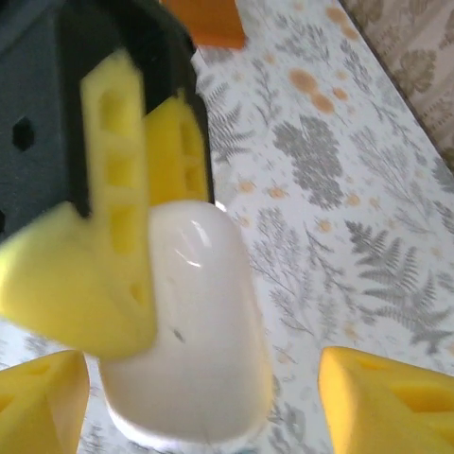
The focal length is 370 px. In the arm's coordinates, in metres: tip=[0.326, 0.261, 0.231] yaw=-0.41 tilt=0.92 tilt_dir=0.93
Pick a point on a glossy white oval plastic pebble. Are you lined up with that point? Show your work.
Glossy white oval plastic pebble: at (200, 388)
Spot straight below the gripper: (204, 367)
Error right in the picture ~ -0.004 m
Error up in the picture ~ -0.006 m
Picture right, in the arm's axes = (cos(yaw), sin(yaw)) = (cos(-0.41), sin(-0.41)) = (0.917, -0.399)
Picture up, in the arm's axes = (-sin(yaw), cos(yaw)) = (0.399, 0.917)
Move = error right * picture right + error up * picture up = -0.004 * (0.917, -0.399) + (-0.006) * (0.399, 0.917) = (-0.006, -0.004) m
Target = tip + move = (0.326, 0.261) + (-0.006, -0.004) = (0.320, 0.257) m
Distance to move = sqrt((-0.006)**2 + (-0.004)**2) = 0.007 m
Lined up (within 0.02 m)? 0.007 < 0.02, so yes
